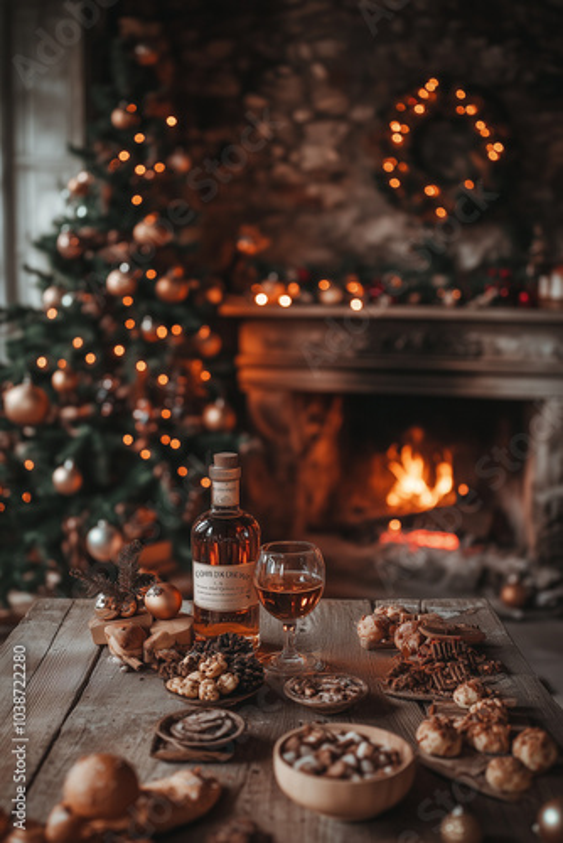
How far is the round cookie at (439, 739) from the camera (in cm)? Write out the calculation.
Opposite edges: (415, 736), (462, 736)
True span: about 5.4 cm
Apparent span = 462 - 415 = 47 px
Focal length: about 880 px
Distance = focal length * true span / apparent span = 880 * 5.4 / 47 = 101.1 cm
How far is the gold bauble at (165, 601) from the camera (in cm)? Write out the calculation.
Opposite edges: (144, 601), (182, 601)
True span: about 5.9 cm
Apparent span = 182 - 144 = 38 px
Distance = focal length * true span / apparent span = 880 * 5.9 / 38 = 136.6 cm
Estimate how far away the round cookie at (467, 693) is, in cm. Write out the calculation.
Opposite edges: (454, 703), (482, 683)
True span: about 4.5 cm
Apparent span = sqrt((482 - 454)^2 + (703 - 683)^2) = 34 px
Distance = focal length * true span / apparent span = 880 * 4.5 / 34 = 116.5 cm
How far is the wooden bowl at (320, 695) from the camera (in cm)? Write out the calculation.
Opposite edges: (284, 693), (367, 693)
True span: about 11.0 cm
Apparent span = 367 - 284 = 83 px
Distance = focal length * true span / apparent span = 880 * 11.0 / 83 = 116.6 cm
